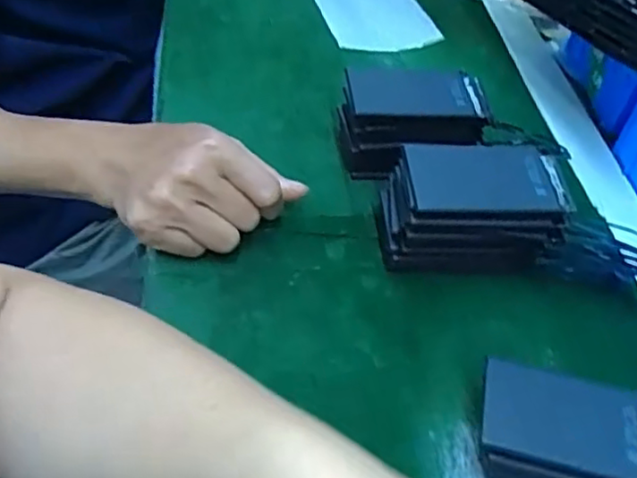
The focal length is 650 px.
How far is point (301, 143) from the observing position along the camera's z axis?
47.3cm

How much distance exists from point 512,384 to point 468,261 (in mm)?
94

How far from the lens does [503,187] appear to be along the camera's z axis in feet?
1.122

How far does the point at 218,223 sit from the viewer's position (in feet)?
1.200

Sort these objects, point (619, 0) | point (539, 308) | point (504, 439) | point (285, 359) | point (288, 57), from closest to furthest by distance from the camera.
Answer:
point (504, 439)
point (285, 359)
point (539, 308)
point (619, 0)
point (288, 57)

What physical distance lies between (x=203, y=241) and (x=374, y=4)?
355 mm

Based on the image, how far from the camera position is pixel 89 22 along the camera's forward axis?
60.1 cm

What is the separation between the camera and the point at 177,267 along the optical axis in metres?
0.374

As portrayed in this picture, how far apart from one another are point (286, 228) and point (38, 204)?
1.154 feet

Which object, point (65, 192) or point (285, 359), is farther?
point (65, 192)

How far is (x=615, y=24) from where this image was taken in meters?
0.418

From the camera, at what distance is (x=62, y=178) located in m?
0.402

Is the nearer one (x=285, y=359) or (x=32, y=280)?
(x=32, y=280)

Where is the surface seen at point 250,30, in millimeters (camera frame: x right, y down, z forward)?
(-58, -177, 550)

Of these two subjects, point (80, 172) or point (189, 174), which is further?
point (80, 172)

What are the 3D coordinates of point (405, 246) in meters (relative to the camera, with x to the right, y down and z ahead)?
(0.049, 0.004, 0.365)

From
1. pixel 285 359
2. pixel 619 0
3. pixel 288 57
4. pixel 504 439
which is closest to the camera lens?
pixel 504 439

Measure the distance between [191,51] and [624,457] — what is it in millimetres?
428

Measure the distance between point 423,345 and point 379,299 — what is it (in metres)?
0.037

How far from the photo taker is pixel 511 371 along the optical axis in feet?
1.020

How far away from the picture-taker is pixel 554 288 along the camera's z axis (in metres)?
0.387

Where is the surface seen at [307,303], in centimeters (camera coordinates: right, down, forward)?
(-0.6, 3.7, 36.8)

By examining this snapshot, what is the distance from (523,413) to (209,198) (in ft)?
0.645
